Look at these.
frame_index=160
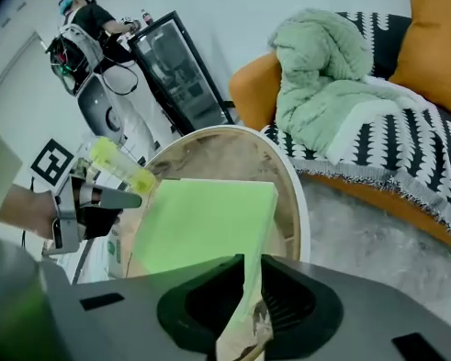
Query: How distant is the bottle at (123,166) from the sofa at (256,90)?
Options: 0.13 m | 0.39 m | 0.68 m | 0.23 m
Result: 0.39 m
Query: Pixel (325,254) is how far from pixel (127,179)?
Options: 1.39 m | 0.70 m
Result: 0.70 m
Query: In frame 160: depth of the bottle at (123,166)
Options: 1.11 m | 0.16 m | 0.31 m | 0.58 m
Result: 0.31 m
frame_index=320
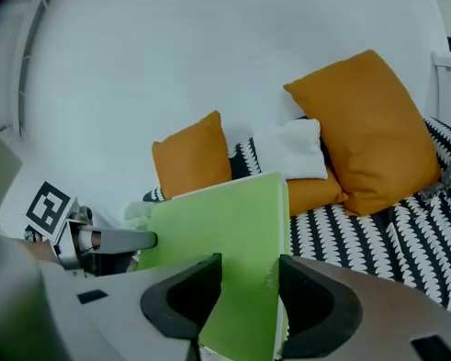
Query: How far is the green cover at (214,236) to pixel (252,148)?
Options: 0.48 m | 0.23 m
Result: 0.48 m
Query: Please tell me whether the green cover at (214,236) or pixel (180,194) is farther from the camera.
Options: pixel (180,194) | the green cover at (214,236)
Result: pixel (180,194)
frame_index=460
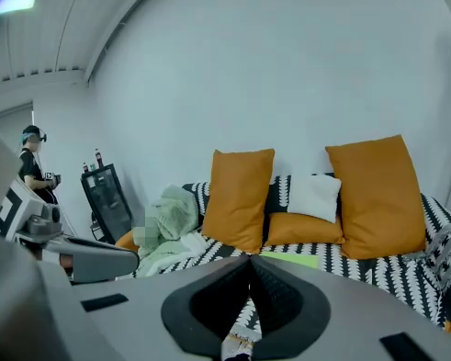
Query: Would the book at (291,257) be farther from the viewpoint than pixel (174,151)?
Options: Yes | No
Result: No
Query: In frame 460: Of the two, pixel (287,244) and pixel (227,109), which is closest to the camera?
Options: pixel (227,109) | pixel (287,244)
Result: pixel (287,244)
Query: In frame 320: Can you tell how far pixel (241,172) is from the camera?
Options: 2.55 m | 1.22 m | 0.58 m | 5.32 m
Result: 0.58 m
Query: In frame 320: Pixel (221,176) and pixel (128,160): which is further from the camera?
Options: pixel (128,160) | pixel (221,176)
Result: pixel (128,160)
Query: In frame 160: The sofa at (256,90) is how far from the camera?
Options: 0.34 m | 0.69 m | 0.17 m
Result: 0.34 m
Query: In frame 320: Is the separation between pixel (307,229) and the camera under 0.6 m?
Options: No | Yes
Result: Yes
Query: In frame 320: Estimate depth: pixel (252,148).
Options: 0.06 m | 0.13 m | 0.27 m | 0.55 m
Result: 0.55 m
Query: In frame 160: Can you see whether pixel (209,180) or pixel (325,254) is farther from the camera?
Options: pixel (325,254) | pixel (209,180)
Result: pixel (325,254)
